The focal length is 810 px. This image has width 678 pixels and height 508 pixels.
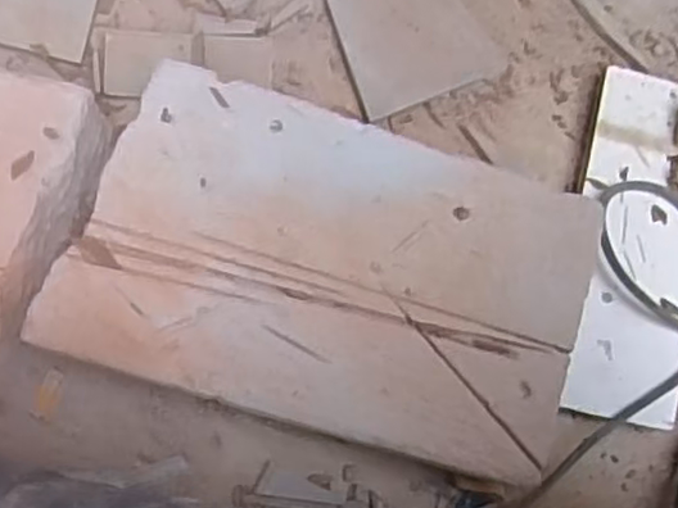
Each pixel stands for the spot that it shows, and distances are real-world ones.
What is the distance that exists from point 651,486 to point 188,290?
0.38 metres

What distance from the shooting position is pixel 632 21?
672mm

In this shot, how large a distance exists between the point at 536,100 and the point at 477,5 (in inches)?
3.35

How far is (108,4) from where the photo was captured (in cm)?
60.6

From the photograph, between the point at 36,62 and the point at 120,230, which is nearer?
the point at 120,230

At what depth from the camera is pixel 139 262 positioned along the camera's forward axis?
49.3 cm

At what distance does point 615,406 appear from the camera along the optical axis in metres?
0.59

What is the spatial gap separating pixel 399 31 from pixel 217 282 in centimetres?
25.1

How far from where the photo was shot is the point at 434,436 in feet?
1.66

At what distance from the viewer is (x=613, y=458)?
1.977ft

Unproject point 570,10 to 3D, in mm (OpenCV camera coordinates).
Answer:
(177, -185, 662)

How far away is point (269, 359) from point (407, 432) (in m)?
0.10

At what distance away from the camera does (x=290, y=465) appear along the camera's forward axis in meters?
0.56

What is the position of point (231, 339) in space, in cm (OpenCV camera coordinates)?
(-6.7, 5.3, 49.3)

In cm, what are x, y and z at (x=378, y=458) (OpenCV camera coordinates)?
(2.7, 14.7, 57.1)

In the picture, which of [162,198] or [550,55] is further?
[550,55]

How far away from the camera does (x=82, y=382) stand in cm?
54.1

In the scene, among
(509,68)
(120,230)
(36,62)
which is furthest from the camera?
(509,68)

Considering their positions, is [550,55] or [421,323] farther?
[550,55]

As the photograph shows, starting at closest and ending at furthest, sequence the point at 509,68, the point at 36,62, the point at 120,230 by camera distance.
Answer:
the point at 120,230
the point at 36,62
the point at 509,68

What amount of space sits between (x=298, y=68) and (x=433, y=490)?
324mm

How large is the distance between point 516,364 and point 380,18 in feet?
0.91

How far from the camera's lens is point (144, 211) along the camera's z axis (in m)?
0.50
